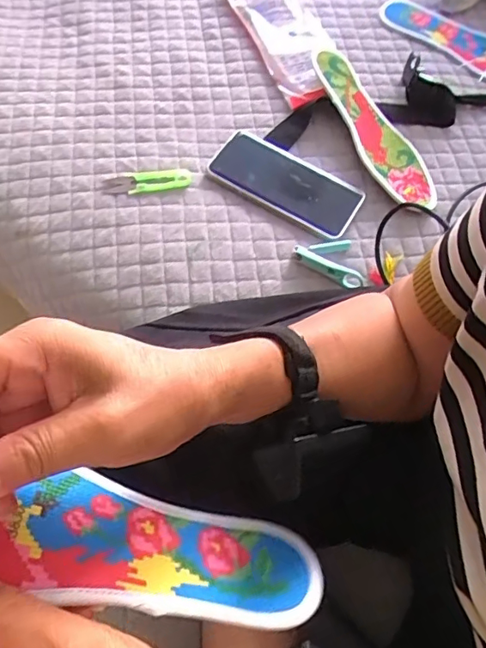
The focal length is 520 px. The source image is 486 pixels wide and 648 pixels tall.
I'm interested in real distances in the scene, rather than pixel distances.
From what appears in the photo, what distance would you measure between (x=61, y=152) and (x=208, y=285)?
23.1cm

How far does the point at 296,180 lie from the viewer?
1.867ft

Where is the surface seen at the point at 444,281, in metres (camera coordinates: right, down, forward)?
(0.124, -0.026, 0.319)

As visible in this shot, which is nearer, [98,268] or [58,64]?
[98,268]

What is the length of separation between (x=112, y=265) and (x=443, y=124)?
439 mm

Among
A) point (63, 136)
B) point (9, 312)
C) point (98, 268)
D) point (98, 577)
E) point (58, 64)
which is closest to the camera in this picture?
point (98, 577)

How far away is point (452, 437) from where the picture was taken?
0.294m

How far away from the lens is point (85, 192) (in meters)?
0.545

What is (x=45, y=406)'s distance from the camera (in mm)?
219

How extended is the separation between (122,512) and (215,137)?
0.459 metres

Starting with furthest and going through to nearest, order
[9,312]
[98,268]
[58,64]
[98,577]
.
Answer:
[9,312], [58,64], [98,268], [98,577]

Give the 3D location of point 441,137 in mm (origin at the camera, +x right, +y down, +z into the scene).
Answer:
(242, -227, 634)

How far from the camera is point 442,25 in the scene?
73.6 centimetres

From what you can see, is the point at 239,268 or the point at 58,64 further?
the point at 58,64

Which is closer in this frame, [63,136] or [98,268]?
[98,268]

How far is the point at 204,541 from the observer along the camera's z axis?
28.0 cm

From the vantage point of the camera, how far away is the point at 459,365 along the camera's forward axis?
28.7cm

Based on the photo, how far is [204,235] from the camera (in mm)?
535

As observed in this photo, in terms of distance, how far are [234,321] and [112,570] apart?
0.258m

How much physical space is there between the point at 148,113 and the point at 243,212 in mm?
177

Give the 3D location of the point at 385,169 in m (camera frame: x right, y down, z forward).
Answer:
(0.160, -0.174, 0.586)

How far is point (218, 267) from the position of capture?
0.521m

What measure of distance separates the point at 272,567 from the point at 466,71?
2.279 feet
